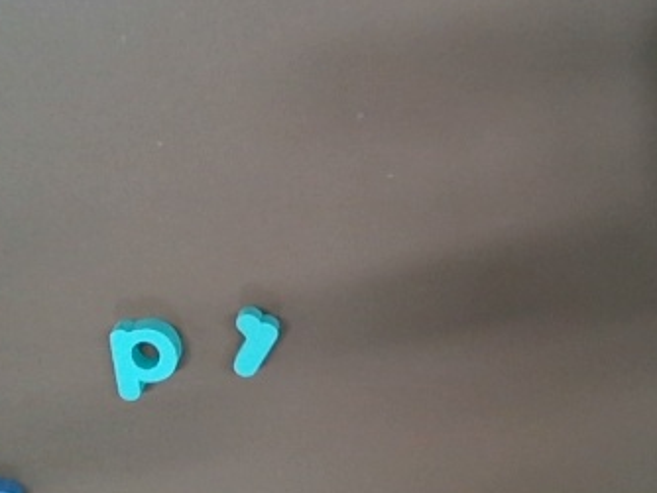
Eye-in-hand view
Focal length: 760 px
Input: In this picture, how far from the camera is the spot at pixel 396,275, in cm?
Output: approximately 28.8 centimetres
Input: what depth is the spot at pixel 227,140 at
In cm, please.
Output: approximately 26.9 centimetres
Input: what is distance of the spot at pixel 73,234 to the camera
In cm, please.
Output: approximately 28.4 centimetres
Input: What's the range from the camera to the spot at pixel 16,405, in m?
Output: approximately 0.313 metres
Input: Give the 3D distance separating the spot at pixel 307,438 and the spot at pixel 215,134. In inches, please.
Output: approximately 5.2 inches
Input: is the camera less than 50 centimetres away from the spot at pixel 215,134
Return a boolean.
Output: true
